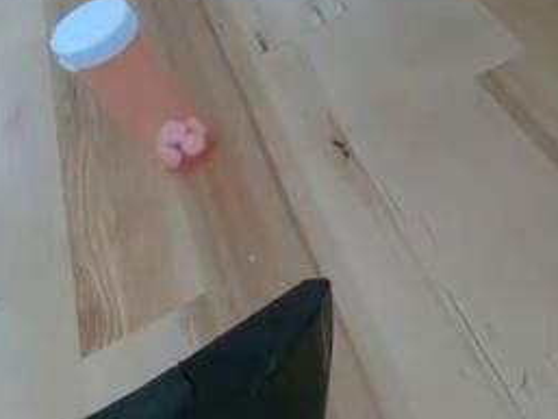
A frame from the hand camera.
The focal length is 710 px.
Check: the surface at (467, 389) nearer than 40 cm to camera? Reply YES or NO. YES
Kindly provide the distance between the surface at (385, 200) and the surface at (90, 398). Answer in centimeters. 11
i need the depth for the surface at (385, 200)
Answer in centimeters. 22
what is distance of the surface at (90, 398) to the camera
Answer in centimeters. 23
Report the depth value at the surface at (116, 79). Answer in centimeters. 24
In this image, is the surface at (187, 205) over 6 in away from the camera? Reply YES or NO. YES
